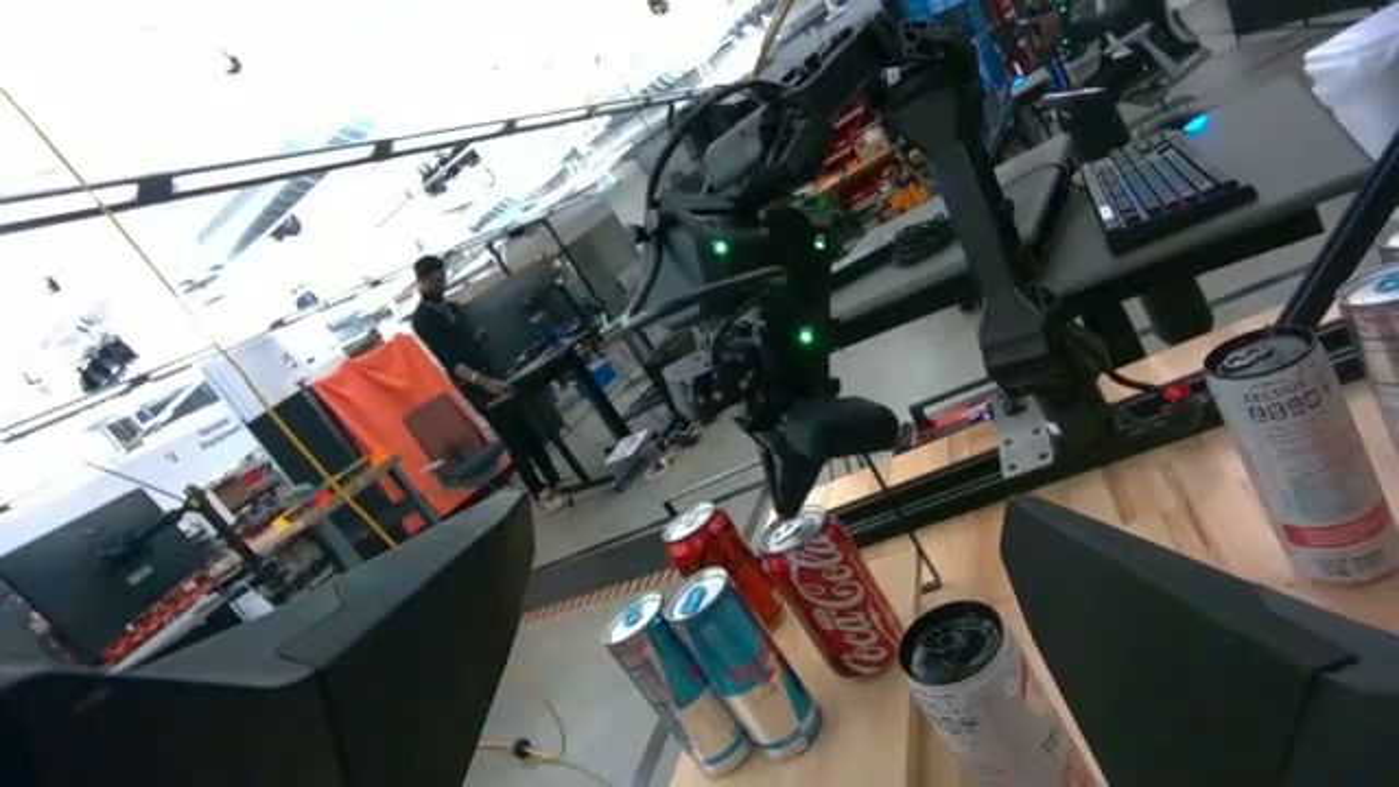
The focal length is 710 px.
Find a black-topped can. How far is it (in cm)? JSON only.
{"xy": [973, 687], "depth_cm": 32.3}
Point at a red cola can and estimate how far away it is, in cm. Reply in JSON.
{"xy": [814, 565], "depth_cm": 50.2}
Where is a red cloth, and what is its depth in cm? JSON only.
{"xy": [385, 381], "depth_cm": 467.7}
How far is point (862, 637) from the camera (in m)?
0.515
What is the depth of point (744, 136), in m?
0.449
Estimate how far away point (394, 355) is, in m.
4.709
